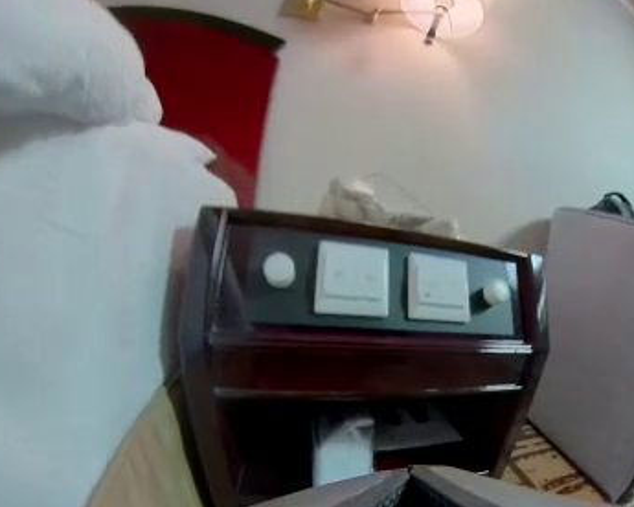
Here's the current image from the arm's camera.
> The point near (x=344, y=450) from the point at (x=465, y=221), distance? Use inches. Round it. Digits only.
30
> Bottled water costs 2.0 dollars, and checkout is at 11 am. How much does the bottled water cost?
The bottled water costs 2.0 dollars.
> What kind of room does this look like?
It looks like a bedroom, possibly a hotel room.
> Is the distance from the camera to the point at (x=377, y=78) smaller than the distance from the camera to the point at (x=203, y=228)? True or false?
false
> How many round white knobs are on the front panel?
There are two round white knobs.
> Is the point near (x=344, y=450) out past 30 inches from the camera? True or false?
false
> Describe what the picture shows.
A dark wooden nightstand with a panel of switches and knobs stands beside white bedding and a red headboard, with a lit lamp on the wall above.
